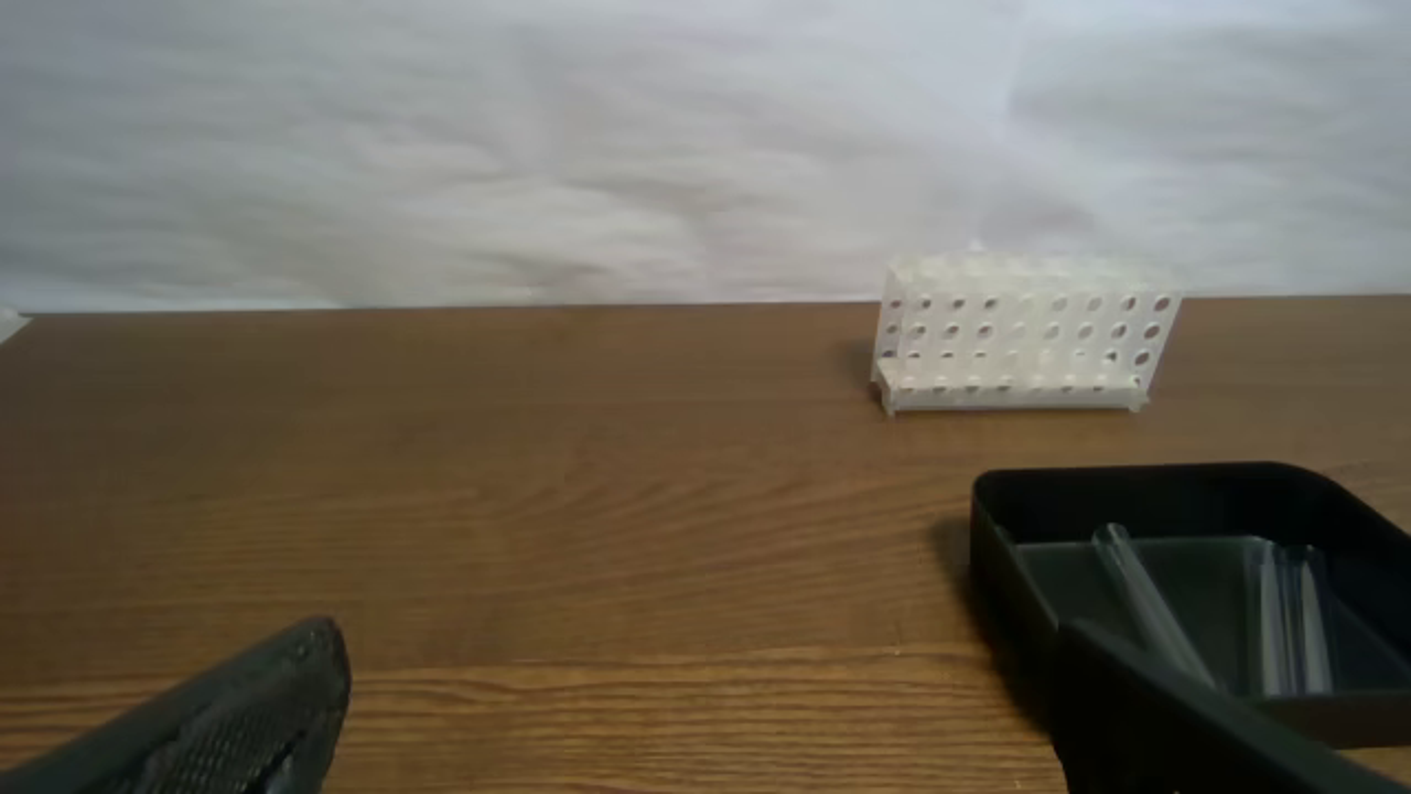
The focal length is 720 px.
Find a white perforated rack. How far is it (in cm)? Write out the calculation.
Pixel: (1010, 331)
Endpoints: (877, 335), (1168, 329)
Apparent size = √((1168 − 877)² + (335 − 329)²) = 291 px
Actual size ≈ 18.7 cm
Depth = focal length × actual size / apparent size = 720 × 18.7 / 291 = 46.3 cm
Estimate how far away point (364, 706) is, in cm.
28.8
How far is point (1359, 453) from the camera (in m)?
0.445
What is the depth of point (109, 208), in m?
0.580
